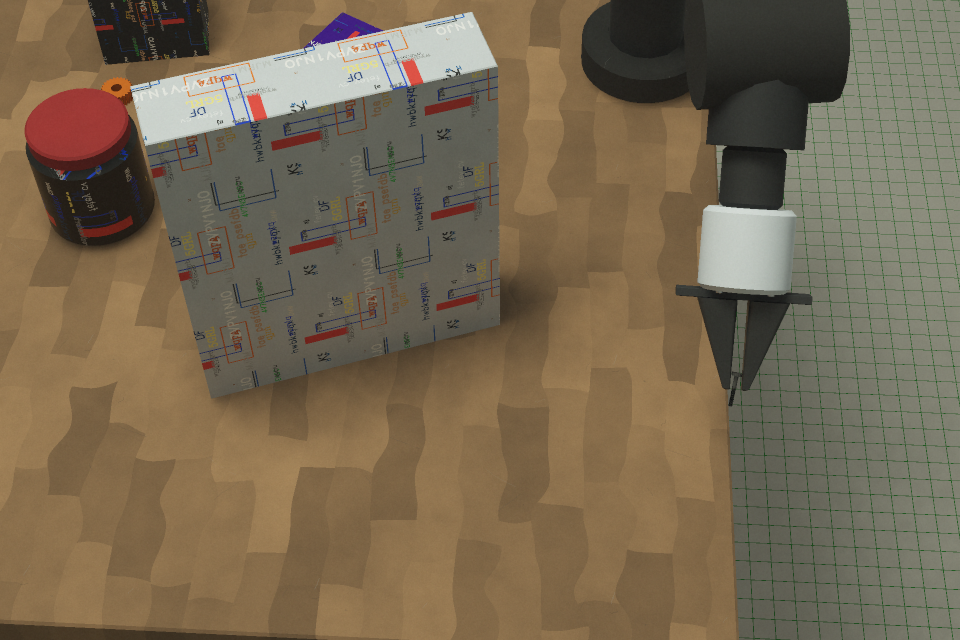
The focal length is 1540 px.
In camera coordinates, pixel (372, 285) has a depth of 111.9 cm.
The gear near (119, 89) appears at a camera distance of 136.8 cm.
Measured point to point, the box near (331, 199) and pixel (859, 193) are 155.8 cm apart.
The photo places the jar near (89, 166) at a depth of 118.9 cm.
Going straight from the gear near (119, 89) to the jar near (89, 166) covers 20.0 cm.
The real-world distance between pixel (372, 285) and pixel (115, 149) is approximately 24.3 cm.
